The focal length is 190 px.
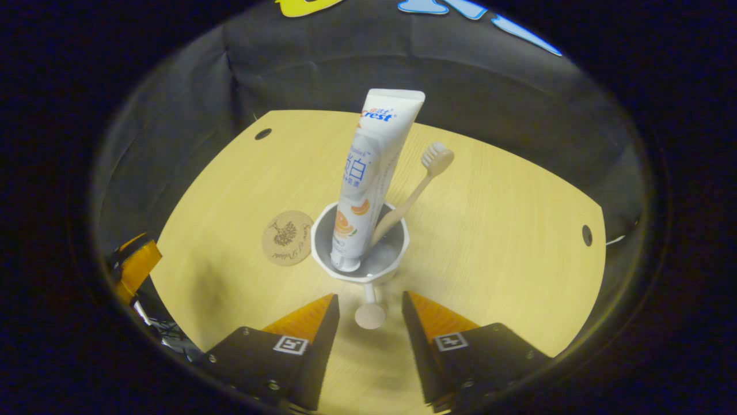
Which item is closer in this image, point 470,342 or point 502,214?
point 470,342

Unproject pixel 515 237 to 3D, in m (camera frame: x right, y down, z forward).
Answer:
(0.215, 0.019, 0.205)

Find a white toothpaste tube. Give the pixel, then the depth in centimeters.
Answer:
(368, 173), 9.9 centimeters

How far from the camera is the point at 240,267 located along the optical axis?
24.1 cm

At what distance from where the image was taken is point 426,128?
13.94 inches

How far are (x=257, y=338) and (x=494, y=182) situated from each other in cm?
36.1

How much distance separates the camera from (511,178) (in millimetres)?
254

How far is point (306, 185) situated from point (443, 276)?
0.260 meters

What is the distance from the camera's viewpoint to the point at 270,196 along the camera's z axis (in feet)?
1.003

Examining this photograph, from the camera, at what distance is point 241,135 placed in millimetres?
476

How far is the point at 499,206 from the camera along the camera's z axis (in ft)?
0.766

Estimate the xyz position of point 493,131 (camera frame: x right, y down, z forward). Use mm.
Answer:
(277, -227, 288)

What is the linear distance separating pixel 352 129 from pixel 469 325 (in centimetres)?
44.0

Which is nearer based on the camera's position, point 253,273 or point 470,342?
point 470,342

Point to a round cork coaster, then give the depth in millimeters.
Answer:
(287,238), 250 millimeters

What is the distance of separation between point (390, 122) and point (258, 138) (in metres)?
0.520

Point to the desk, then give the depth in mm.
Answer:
(494, 231), 217 mm

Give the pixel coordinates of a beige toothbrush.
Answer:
(415,193)

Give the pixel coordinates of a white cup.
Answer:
[320, 249]

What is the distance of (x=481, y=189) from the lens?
25.4 centimetres

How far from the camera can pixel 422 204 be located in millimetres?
259

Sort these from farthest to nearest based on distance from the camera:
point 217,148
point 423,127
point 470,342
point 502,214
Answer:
point 217,148
point 423,127
point 502,214
point 470,342
